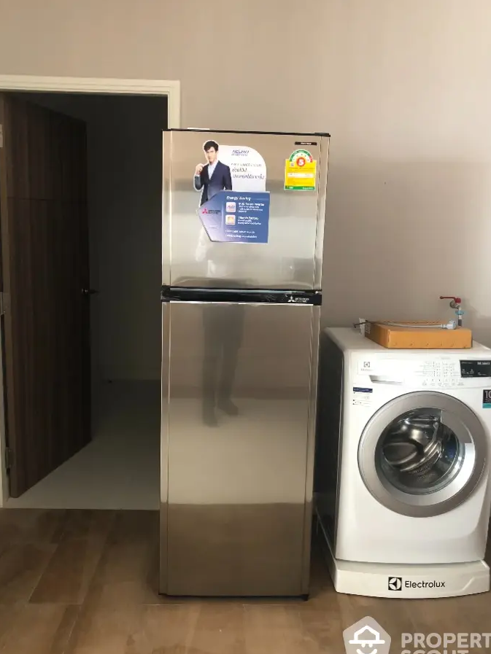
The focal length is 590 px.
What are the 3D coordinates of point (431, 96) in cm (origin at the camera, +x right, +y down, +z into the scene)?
(88, -109, 278)

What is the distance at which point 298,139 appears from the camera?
207 cm

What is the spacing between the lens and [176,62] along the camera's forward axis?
8.89ft

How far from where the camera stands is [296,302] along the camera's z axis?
7.10ft

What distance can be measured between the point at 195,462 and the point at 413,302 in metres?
1.39

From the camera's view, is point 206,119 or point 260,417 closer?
point 260,417

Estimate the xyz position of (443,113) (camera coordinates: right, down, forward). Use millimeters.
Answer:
(943, -1016, 2793)

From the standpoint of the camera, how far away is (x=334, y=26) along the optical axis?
2709 millimetres

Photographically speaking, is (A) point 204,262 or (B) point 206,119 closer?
(A) point 204,262

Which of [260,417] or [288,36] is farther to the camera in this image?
[288,36]

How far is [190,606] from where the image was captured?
232 cm

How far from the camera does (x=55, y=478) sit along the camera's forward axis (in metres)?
3.34

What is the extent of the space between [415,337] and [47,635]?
1.76 meters

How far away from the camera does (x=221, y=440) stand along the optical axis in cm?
224

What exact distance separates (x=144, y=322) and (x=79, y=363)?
1.65 meters

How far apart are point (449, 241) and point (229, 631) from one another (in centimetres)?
199

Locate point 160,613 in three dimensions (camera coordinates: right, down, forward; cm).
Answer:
(-32, 109, 227)

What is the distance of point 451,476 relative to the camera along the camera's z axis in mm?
2438

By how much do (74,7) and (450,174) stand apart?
1912 mm

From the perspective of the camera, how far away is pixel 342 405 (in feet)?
7.72

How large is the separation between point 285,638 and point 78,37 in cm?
266
